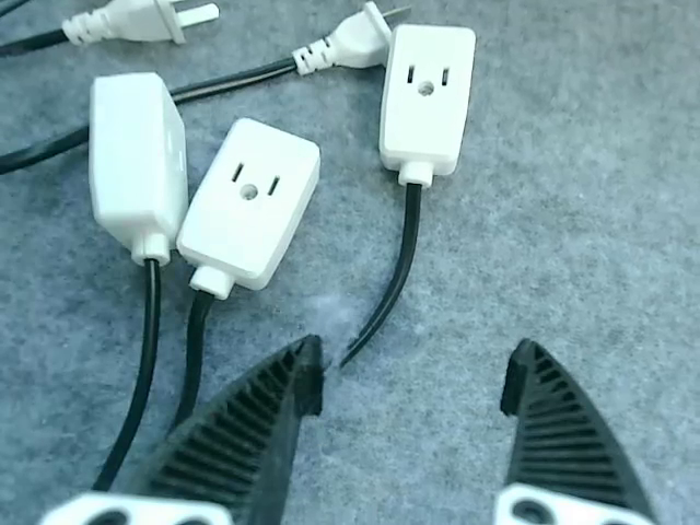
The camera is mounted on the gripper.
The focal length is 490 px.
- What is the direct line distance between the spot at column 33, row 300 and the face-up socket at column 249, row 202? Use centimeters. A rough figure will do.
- It comes to 7 cm.
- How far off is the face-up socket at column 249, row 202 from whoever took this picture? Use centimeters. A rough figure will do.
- Looks like 15 cm.
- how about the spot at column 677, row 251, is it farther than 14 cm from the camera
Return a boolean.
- True
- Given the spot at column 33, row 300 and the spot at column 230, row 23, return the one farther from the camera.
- It would be the spot at column 230, row 23.
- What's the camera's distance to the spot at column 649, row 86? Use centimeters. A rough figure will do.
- The spot at column 649, row 86 sits about 22 cm away.
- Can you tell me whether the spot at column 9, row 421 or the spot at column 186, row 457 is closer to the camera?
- It's the spot at column 186, row 457.
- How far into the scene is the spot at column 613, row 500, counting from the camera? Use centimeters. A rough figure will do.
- Its depth is about 8 cm.
